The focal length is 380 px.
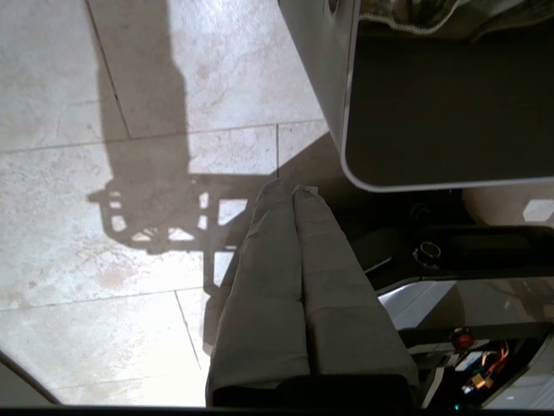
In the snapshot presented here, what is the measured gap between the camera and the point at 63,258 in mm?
627

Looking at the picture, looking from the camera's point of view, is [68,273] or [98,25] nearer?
[98,25]

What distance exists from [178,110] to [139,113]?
0.05 metres

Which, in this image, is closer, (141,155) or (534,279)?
(534,279)

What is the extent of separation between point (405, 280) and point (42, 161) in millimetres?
499

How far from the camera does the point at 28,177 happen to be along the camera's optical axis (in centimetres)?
52.1

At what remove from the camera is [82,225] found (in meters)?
0.59

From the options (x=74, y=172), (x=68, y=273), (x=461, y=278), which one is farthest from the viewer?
(x=68, y=273)

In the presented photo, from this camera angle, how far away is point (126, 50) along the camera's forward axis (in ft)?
1.44

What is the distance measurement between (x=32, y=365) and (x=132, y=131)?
0.67 m

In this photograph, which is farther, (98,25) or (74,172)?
(74,172)

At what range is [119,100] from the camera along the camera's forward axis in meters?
0.47

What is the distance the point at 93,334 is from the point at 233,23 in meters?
0.69

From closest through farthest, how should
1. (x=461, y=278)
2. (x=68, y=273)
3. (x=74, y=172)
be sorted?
(x=461, y=278), (x=74, y=172), (x=68, y=273)

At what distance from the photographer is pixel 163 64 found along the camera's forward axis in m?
0.46

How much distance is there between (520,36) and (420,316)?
1.035 feet

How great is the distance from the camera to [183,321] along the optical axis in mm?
790

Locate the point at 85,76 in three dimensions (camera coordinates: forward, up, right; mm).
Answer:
(449, 162, -238)

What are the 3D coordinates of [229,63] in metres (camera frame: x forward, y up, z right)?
(0.472, 0.183, -0.061)

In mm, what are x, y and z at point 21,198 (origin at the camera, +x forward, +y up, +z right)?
(542, 14, -388)

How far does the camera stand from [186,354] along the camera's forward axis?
874mm

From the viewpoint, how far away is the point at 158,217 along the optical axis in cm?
60.4

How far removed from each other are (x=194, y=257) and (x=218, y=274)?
0.218 feet
